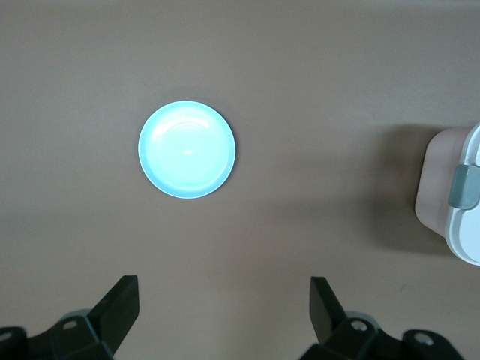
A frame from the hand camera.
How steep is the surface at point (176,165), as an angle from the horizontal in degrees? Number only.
1

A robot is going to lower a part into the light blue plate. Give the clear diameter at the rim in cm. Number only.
17.2

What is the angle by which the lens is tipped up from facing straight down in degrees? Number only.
8

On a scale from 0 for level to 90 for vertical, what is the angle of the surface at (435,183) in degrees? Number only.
84

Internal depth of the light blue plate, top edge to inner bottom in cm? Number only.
1.0

